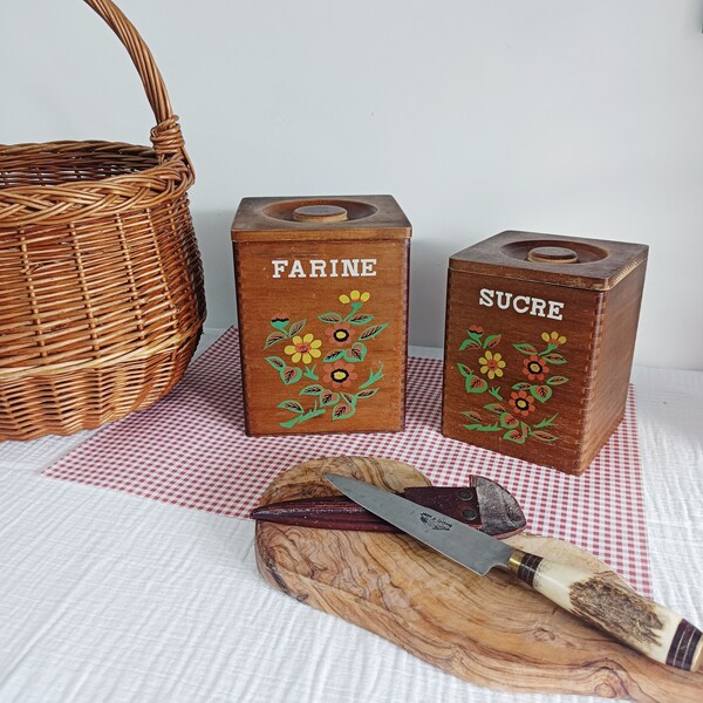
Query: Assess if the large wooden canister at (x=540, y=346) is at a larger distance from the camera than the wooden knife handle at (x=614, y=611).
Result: yes
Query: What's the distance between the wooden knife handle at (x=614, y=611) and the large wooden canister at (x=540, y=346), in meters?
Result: 0.226 m
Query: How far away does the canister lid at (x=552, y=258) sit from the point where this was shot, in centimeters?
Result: 78.4 cm
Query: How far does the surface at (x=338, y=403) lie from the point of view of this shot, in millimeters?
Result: 847 mm
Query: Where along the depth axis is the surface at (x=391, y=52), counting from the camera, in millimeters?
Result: 939 mm
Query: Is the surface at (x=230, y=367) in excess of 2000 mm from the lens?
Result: no
